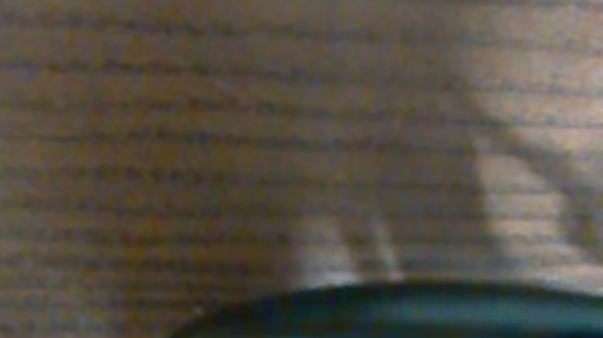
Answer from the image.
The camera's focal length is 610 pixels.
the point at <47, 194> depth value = 78 mm.
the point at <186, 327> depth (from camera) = 88 mm.
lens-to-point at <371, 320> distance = 94 mm.
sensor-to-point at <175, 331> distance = 88 mm.
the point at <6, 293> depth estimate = 79 mm.
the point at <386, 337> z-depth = 94 mm.
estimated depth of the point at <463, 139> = 94 mm.
